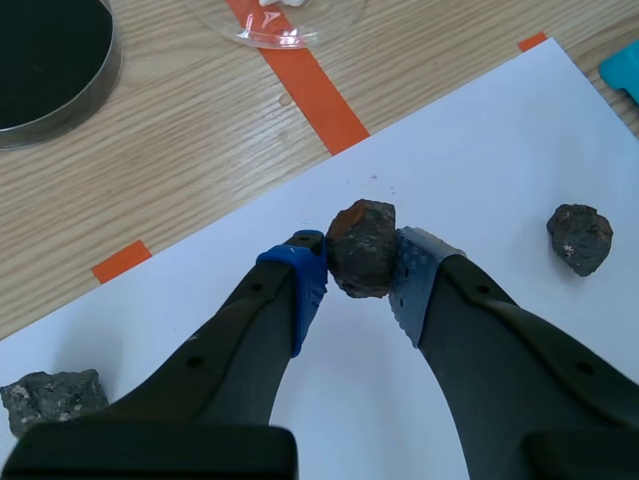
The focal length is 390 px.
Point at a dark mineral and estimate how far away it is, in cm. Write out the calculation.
Location: (579, 239)
Endpoints: (555, 210), (604, 259)
Size in the image = sqrt((604 - 555)**2 + (259 - 210)**2) = 69 px
Actual size ~ 2.6 cm
Distance from the camera = focal length * actual size / size in the image = 390 * 2.6 / 69 = 14.7 cm
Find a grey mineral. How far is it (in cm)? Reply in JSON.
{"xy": [55, 401], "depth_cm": 11.1}
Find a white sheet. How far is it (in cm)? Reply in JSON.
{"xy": [479, 131], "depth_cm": 17.8}
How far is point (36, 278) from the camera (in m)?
0.137
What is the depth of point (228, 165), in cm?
15.7
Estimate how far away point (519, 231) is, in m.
0.167
